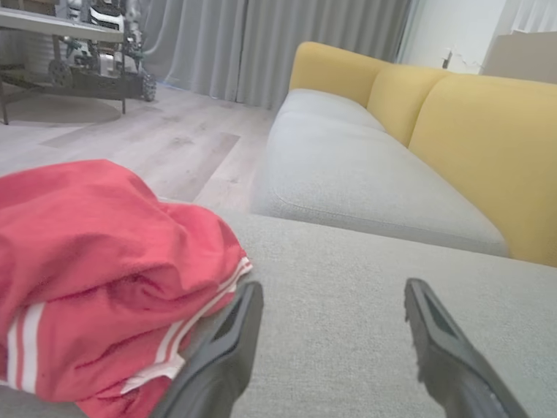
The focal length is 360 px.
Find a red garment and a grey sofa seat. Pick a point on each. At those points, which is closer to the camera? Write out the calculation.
Red garment: pixel (40, 292), depth ≈ 19.5 cm
Grey sofa seat: pixel (342, 179), depth ≈ 77.4 cm
Depths: 19.5 < 77.4
Closer: red garment
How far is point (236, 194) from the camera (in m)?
1.42
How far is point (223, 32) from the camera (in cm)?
304.1
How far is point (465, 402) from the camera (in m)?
0.07
